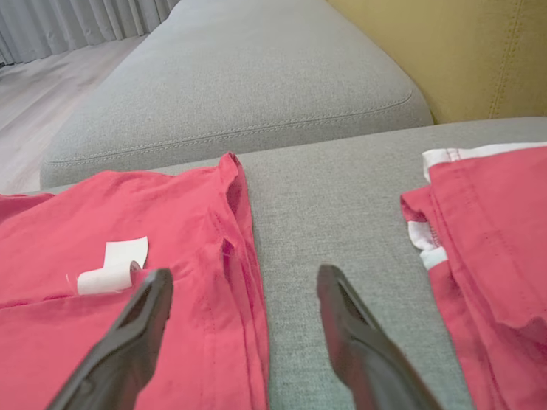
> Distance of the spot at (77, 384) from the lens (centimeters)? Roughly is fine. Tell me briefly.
The camera sees the spot at (77, 384) at a depth of 6 centimeters.
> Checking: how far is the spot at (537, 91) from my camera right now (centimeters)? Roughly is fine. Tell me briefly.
In this image, the depth of the spot at (537, 91) is roughly 41 centimeters.
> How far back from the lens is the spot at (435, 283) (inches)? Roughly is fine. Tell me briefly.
The distance between the lens and the spot at (435, 283) is 6 inches.
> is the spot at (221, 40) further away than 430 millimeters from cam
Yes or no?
yes
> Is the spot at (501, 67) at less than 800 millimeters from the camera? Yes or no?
yes
